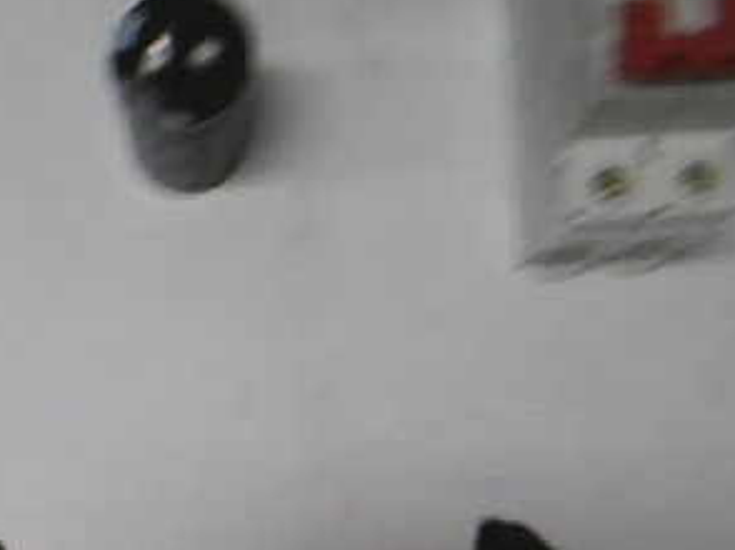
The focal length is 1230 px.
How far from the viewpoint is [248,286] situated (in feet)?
0.939

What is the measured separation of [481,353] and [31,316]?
105 millimetres

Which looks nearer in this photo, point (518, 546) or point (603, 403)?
point (518, 546)

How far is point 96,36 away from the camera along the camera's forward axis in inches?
11.73

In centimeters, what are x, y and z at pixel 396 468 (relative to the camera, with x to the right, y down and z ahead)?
(0.6, 4.4, 27.9)

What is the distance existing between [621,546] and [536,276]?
0.208 feet

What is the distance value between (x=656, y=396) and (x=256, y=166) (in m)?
0.106

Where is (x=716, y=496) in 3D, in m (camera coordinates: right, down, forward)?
(0.077, 0.049, 0.285)

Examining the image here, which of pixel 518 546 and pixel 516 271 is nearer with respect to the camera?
pixel 518 546

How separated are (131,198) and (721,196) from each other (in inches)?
5.13

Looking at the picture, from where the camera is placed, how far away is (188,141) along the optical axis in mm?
258

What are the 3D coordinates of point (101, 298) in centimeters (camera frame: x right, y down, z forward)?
(-6.2, 0.6, 28.2)

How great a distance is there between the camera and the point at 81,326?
11.01 inches

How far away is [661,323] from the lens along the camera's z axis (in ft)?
0.966

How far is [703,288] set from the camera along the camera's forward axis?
298mm

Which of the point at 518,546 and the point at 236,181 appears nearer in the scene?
the point at 518,546

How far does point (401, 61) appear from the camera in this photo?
0.303m

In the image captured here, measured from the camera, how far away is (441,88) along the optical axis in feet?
0.991

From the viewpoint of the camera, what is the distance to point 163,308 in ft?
0.927

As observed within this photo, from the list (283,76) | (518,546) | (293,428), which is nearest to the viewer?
(518,546)

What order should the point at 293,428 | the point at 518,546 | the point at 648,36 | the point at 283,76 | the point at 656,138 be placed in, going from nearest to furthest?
the point at 518,546
the point at 648,36
the point at 656,138
the point at 293,428
the point at 283,76

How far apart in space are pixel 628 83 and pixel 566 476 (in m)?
0.092

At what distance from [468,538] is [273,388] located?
2.15 inches
